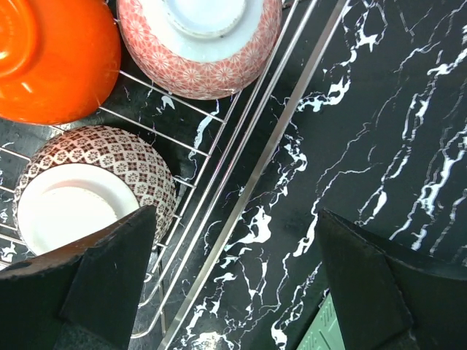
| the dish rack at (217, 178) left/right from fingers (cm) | left by 1.5 |
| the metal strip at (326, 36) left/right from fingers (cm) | right by 8.1 |
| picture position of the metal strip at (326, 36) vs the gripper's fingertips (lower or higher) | higher |
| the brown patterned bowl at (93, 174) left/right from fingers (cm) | left by 8.6 |
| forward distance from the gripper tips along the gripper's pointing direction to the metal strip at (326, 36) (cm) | 17.2 |
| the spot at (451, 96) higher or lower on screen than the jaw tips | higher |
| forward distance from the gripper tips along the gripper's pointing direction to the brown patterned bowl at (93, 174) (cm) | 3.4 |
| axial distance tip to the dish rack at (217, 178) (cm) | 9.1 |
